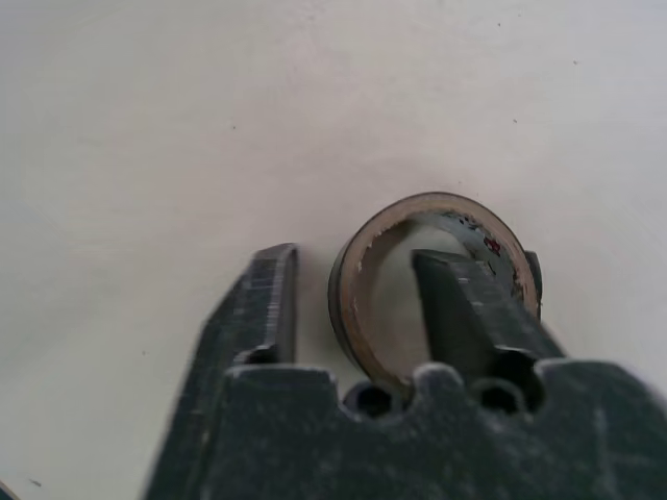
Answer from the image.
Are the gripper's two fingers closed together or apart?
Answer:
Apart
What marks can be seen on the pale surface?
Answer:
It has a few tiny dark specks scattered across it.
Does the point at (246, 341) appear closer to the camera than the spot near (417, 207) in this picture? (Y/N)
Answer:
Y
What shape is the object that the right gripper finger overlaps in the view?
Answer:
It is a round, hollow ring.
